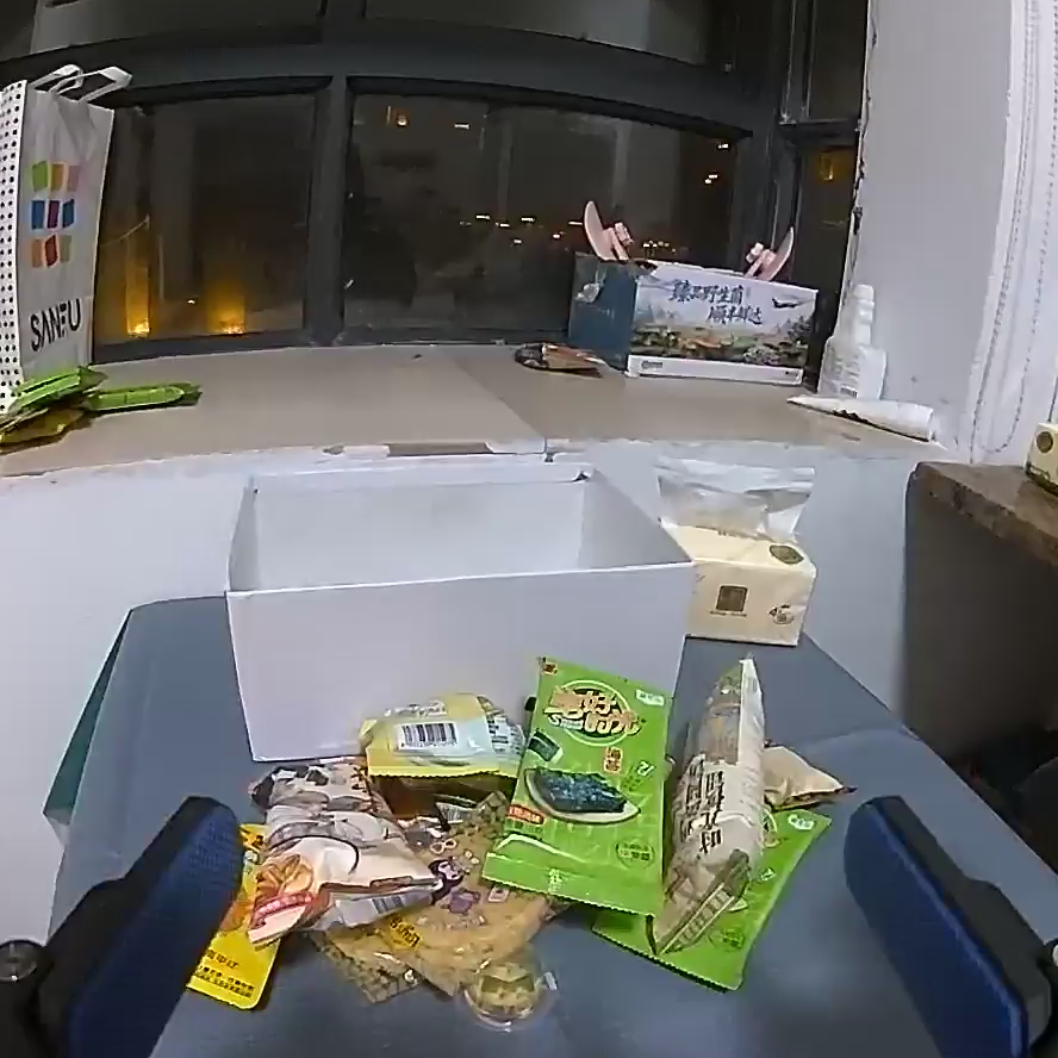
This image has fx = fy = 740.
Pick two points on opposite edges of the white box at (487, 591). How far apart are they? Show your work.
True size: about 27.6 cm
Edge pixels: (230, 623), (692, 566)
Apparent size = sqrt((692 - 230)^2 + (623 - 566)^2) = 466 px
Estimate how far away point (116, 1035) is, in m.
0.06
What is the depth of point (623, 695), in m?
0.39
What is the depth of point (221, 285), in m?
0.97
